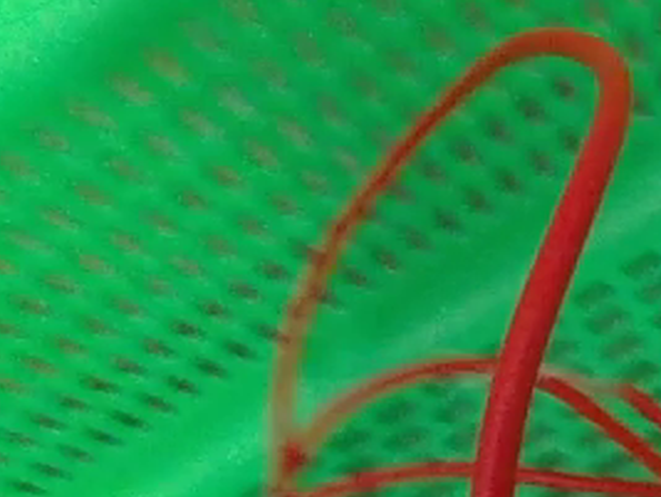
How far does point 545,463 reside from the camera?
0.178 meters

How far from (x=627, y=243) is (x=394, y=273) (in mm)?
47

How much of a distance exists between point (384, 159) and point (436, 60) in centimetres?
2.2

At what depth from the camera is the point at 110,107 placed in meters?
0.160

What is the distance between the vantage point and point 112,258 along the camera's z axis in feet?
0.599

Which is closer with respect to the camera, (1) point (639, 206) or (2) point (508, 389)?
(2) point (508, 389)

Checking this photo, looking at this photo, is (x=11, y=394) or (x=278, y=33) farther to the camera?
(x=11, y=394)

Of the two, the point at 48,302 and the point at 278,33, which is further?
the point at 48,302

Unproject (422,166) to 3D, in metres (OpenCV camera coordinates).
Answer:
(0.017, -0.015, 0.183)

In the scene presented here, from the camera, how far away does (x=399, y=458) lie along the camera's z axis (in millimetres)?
194

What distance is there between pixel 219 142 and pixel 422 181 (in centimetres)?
3.9

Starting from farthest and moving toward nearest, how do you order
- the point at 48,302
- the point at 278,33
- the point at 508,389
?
the point at 48,302
the point at 278,33
the point at 508,389

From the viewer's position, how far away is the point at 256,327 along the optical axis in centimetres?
20.3

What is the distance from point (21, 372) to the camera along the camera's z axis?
0.196m

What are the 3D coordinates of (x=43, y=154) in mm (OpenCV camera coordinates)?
(-44, -14, 164)

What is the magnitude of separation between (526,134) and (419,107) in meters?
0.023

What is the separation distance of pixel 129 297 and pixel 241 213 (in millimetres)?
27

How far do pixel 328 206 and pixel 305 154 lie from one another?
0.043 ft

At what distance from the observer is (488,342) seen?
0.635ft

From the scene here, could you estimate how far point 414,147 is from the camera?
180 millimetres

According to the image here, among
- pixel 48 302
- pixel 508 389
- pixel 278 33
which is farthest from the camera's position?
pixel 48 302

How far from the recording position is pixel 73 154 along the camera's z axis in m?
0.165

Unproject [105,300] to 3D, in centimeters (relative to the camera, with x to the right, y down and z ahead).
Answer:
(-4.1, 1.0, 18.9)
